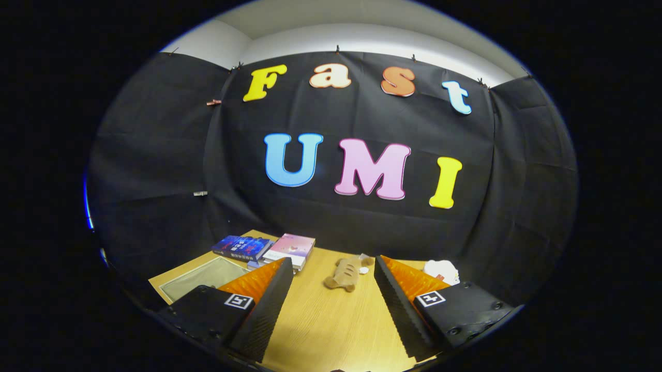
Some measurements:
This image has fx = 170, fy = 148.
distance from camera to the tan plush toy at column 346, row 274?
[a] 106 centimeters
[b] 56 centimeters
[c] 391 centimeters
[d] 204 centimeters

b

Report the depth value at pixel column 229, row 94.
[a] 85 centimeters
[b] 49 centimeters
[c] 28 centimeters

a

I want to know how far pixel column 245, row 207 is from the camera.
[a] 101 centimeters
[b] 199 centimeters
[c] 51 centimeters
[d] 26 centimeters

a

Pixel column 268, row 215 and pixel column 320, row 147: which of them is farther from the lens?
[a] pixel column 268, row 215
[b] pixel column 320, row 147

a

What distance is pixel column 284, row 181 from the camera at?
[a] 89 centimeters
[b] 573 centimeters
[c] 308 centimeters
[d] 166 centimeters

a

Checking: how far is pixel column 285, row 168 from my camera right now?
[a] 138 centimeters
[b] 88 centimeters

b

What distance is pixel column 244, row 259 from the camera at?
[a] 6 centimeters
[b] 27 centimeters
[c] 12 centimeters
[d] 59 centimeters

d

What's the length of the vector from pixel column 229, row 94 to the tan plush toy at column 346, row 274?
[a] 33 centimeters
[b] 145 centimeters
[c] 15 centimeters
[d] 69 centimeters

b

